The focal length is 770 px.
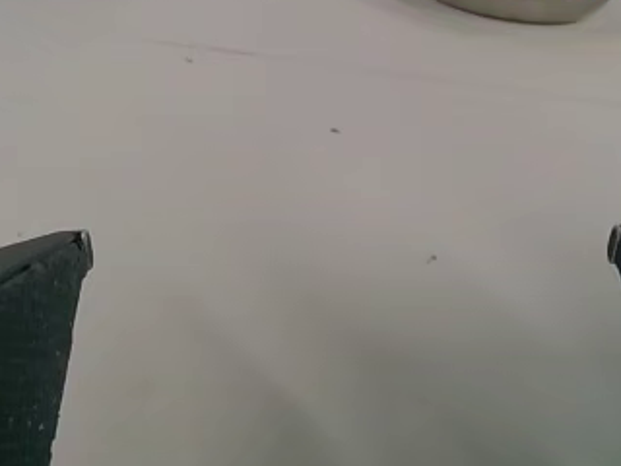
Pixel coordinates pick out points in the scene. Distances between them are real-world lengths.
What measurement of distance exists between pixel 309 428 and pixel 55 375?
88 mm

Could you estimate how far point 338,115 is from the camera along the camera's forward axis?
319mm

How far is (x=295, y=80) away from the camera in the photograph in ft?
1.127

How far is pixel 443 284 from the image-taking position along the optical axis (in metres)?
0.218

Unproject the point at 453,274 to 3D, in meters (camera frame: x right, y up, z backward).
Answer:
(0.041, -0.012, -0.223)

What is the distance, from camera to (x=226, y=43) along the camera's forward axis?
14.58 inches

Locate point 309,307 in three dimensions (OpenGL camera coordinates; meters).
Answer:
(0.000, -0.020, -0.205)

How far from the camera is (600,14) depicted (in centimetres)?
48.2

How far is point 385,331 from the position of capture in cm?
19.9

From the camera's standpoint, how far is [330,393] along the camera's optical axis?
180mm

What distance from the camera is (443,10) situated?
1.501 feet

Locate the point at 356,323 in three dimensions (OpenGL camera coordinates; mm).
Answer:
(12, -24, -201)

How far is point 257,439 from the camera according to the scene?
166 millimetres

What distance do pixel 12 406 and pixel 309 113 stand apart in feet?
0.818
